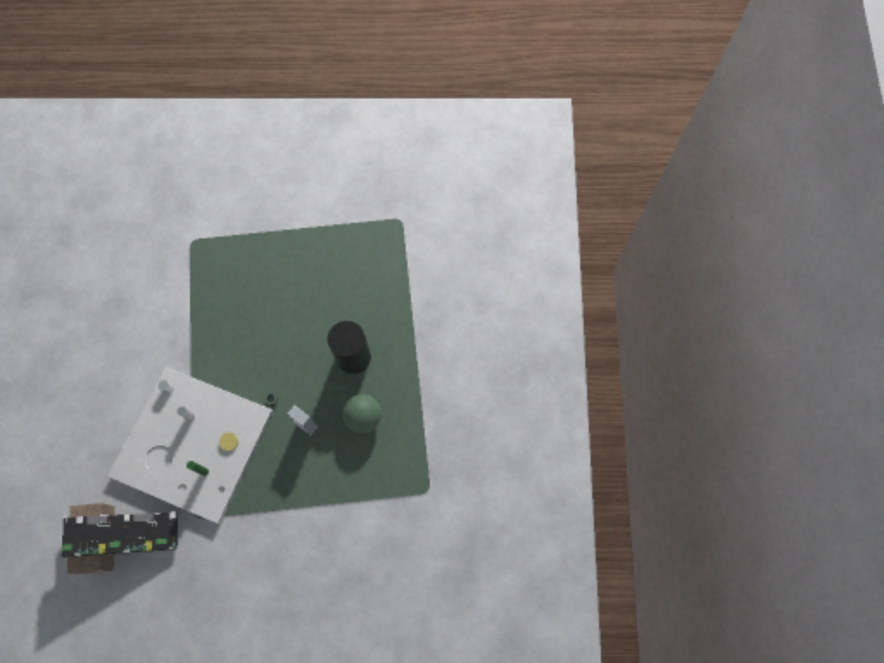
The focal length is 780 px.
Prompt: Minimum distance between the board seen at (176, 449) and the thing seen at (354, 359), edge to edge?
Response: approx. 11 cm

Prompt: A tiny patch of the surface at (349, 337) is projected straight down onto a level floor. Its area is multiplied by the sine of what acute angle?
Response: approx. 90°

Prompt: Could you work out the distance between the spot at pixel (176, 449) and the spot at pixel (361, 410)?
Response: approx. 25 cm

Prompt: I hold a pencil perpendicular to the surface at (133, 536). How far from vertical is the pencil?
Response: approx. 28°

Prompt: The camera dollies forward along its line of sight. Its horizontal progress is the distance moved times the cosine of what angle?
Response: approx. 72°

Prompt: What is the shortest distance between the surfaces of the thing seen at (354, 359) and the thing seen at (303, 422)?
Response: approx. 8 cm

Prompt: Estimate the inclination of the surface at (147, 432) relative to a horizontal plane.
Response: approx. 0°

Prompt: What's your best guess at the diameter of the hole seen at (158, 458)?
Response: approx. 4 cm

